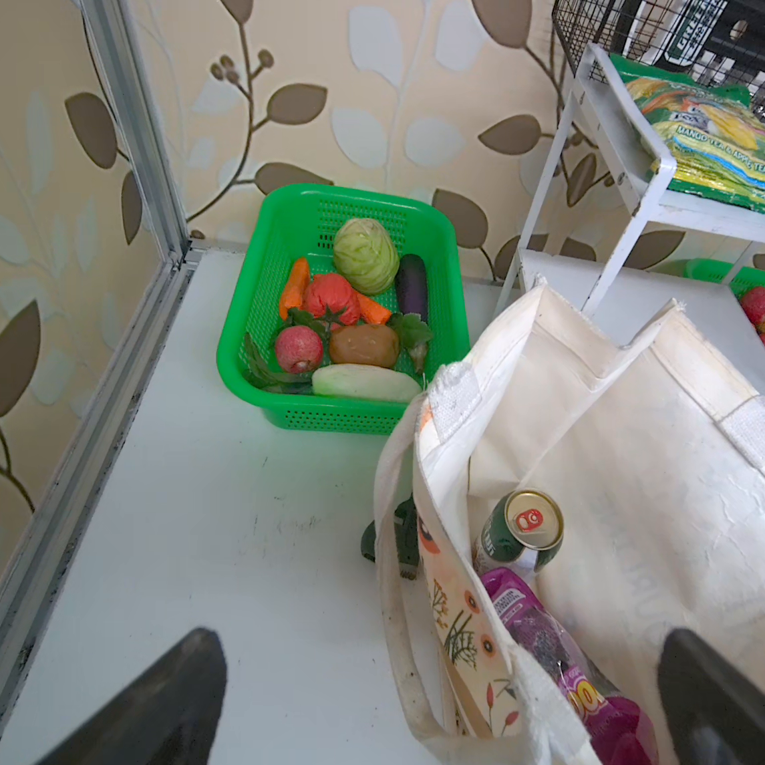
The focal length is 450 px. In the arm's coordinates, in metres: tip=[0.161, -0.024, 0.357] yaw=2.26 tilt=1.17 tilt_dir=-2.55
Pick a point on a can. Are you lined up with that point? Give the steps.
Can: at (522, 532)
Spot straight below the gripper: (344, 763)
Gap right in the image ≈ 0.126 m
Gap up in the image ≈ 0.140 m
Image right, in the arm's axes = (cos(yaw), sin(yaw)) = (cos(2.26), sin(2.26)) = (-0.636, 0.772)
Image up, in the arm's axes = (-sin(yaw), cos(yaw)) = (-0.772, -0.636)
Move = gap right × image right + gap up × image up = 0.126 × (-0.636, 0.772) + 0.140 × (-0.772, -0.636) = (-0.188, 0.008) m
New position = tip + move = (0.161, -0.024) + (-0.188, 0.008) = (-0.027, -0.016) m
Distance to move = √((-0.188)² + 0.008²) = 0.188 m
Lined up (within 0.02 m)? 0.188 ≥ 0.02, so no
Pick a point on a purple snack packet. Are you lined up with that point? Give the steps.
Purple snack packet: at (621, 730)
Spot straight below the gripper: (344, 763)
Gap right in the image ≈ 0.148 m
Gap up in the image ≈ 0.005 m
Image right, in the arm's axes = (cos(yaw), sin(yaw)) = (cos(2.26), sin(2.26)) = (-0.636, 0.772)
Image up, in the arm's axes = (-sin(yaw), cos(yaw)) = (-0.772, -0.636)
Move = gap right × image right + gap up × image up = 0.148 × (-0.636, 0.772) + 0.005 × (-0.772, -0.636) = (-0.098, 0.111) m
New position = tip + move = (0.161, -0.024) + (-0.098, 0.111) = (0.063, 0.087) m
Distance to move = √((-0.098)² + 0.111²) = 0.148 m
Lined up (within 0.02 m)? 0.148 ≥ 0.02, so no
